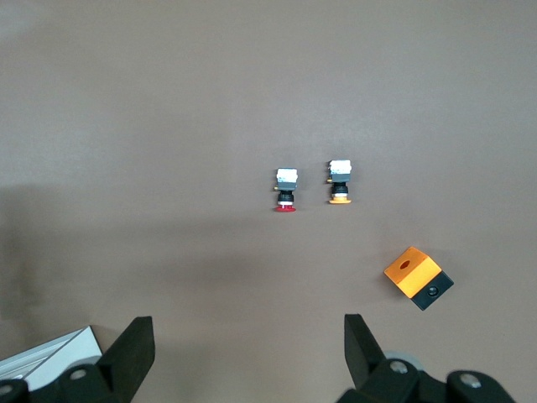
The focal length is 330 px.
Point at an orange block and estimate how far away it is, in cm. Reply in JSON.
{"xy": [414, 269], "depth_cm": 53.5}
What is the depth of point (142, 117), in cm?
59.7
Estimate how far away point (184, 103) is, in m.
0.591
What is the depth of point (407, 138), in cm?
58.1
